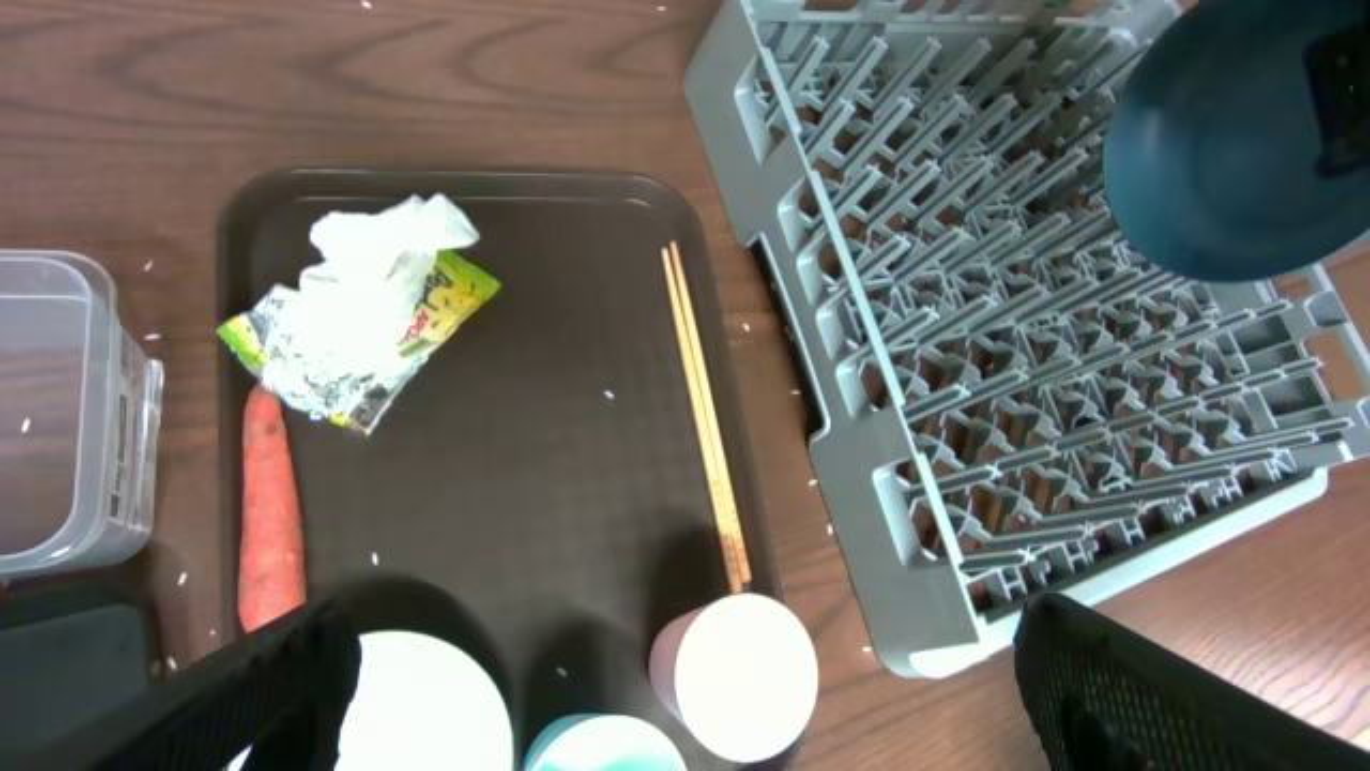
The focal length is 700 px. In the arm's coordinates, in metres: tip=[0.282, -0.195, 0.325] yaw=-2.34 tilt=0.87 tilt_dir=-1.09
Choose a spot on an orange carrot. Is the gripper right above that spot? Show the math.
Orange carrot: at (272, 532)
Where the gripper would land: (481, 637)
Gap right in the image ≈ -0.109 m
Gap up in the image ≈ 0.048 m
Image right, in the arm's axes = (cos(yaw), sin(yaw)) = (cos(-2.34), sin(-2.34)) = (-0.696, -0.718)
Image up, in the arm's axes = (-sin(yaw), cos(yaw)) = (0.718, -0.696)
Move = gap right × image right + gap up × image up = -0.109 × (-0.696, -0.718) + 0.048 × (0.718, -0.696) = (0.110, 0.045) m
Target = tip + move = (0.282, -0.195) + (0.110, 0.045) = (0.392, -0.150) m
Length of the move = √(0.110² + 0.045²) = 0.119 m
Lined up (within 0.02 m)? 0.119 ≥ 0.02, so no
